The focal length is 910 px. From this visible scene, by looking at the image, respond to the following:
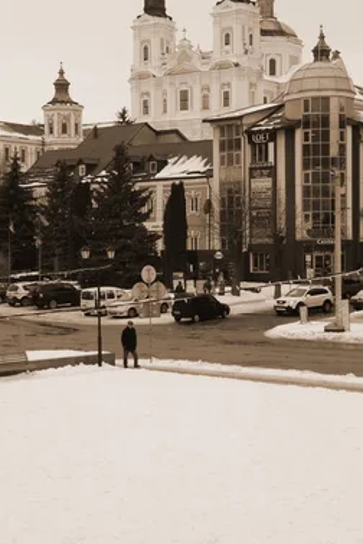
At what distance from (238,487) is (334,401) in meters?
7.15

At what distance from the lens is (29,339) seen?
3659 cm

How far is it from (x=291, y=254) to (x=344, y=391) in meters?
44.8

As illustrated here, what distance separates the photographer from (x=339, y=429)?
16.6m

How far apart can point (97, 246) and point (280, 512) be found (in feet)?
162

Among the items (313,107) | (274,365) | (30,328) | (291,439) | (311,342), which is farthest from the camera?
(313,107)

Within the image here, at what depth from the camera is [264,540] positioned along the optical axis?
10598 millimetres

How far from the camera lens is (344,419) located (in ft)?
57.4

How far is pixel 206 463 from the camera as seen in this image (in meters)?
14.0

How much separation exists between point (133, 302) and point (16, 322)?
227 inches

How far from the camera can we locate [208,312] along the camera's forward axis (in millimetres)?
44223

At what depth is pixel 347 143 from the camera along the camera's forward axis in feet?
216

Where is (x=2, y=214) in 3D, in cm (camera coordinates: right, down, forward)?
(-1469, -472, 7465)

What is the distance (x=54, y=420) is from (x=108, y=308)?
28.8m

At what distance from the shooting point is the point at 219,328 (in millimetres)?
40856

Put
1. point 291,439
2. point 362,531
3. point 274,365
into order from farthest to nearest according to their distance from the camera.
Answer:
1. point 274,365
2. point 291,439
3. point 362,531

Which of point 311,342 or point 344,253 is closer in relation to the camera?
point 311,342

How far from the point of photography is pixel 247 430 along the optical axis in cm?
1643

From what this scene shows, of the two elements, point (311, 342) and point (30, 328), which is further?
point (30, 328)

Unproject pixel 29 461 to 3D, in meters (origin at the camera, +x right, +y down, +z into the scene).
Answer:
(-2.38, 2.95, 14.25)

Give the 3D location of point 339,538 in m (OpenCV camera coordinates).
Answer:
(1.83, 3.09, 10.66)

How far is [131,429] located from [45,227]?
56.8 m
